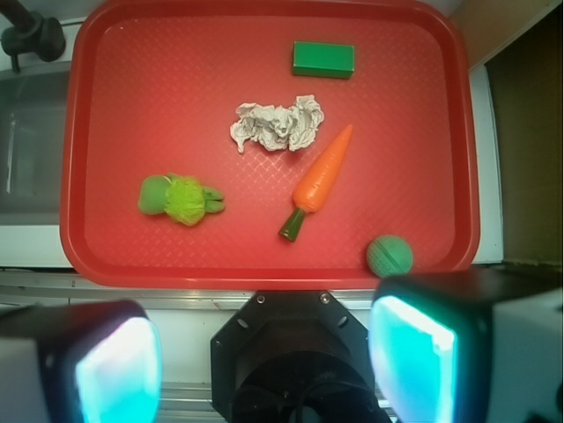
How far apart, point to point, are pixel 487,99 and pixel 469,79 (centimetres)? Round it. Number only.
3
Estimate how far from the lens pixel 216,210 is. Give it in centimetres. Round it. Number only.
27
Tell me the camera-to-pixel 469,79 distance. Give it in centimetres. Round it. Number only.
29
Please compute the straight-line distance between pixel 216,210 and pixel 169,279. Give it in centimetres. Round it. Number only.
8
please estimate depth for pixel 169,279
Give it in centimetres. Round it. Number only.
27
